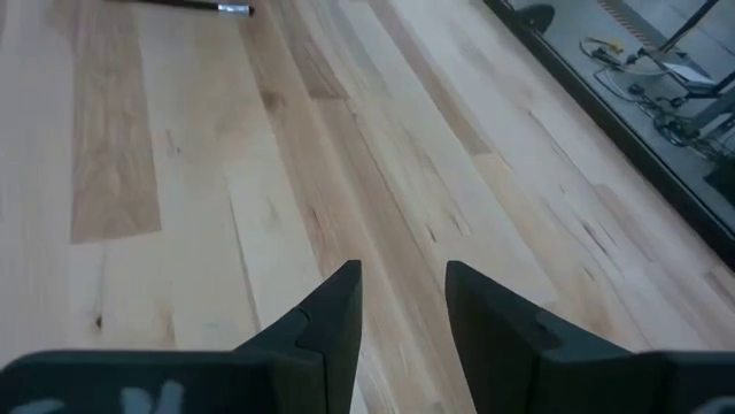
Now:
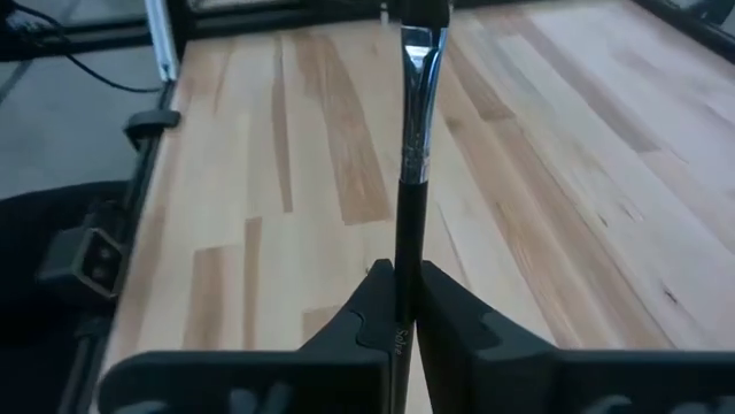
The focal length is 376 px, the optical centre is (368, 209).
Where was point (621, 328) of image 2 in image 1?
[438, 372]
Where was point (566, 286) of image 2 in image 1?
[384, 321]
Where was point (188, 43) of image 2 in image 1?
out of view
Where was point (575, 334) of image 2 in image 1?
[388, 386]
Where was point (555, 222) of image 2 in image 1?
[379, 234]
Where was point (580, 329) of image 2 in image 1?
[394, 379]
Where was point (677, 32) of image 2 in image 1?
[510, 33]
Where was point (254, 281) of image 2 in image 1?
out of view
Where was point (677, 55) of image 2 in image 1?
[509, 55]
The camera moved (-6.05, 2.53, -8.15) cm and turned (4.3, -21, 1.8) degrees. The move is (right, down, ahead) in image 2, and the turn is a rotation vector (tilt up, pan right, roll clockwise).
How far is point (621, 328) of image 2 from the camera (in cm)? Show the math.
In image 1: (438, 372)
Lens distortion: small
Without the rotation = (438, 372) rotated by (-4.3, 21, -1.8) degrees = (613, 432)
Parallax in y = 432 - 328 = 104 px
Pixels from centre = 432 - 209 = 223 px
Depth = (focal length · move down - pixels from centre · move ahead) / parallax = (376 · 2.53 - 223 · (-8.15)) / 104 = (951.28 - (-1817.45)) / 104 = 2768.73 / 104 = 26.6 cm
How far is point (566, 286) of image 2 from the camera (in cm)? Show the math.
In image 1: (384, 321)
Lens distortion: small
Without the rotation = (384, 321) rotated by (-4.3, 21, -1.8) degrees = (538, 362)
Parallax in y = 362 - 286 = 76 px
Pixels from centre = 362 - 209 = 153 px
Depth = (focal length · move down - pixels from centre · move ahead) / parallax = (376 · 2.53 - 153 · (-8.15)) / 76 = (951.28 - (-1246.95)) / 76 = 2198.23 / 76 = 28.9 cm
